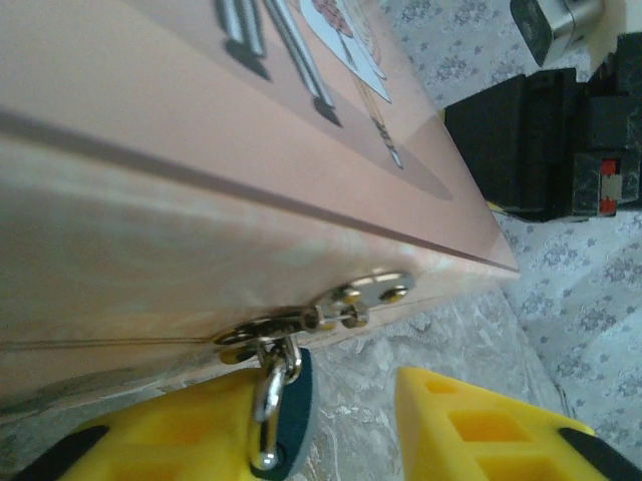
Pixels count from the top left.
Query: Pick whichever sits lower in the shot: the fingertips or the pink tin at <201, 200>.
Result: the fingertips
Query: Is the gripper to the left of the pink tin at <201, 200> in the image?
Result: no
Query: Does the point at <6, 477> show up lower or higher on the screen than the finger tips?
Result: lower
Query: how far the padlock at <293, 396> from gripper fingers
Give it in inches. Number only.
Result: 0.5
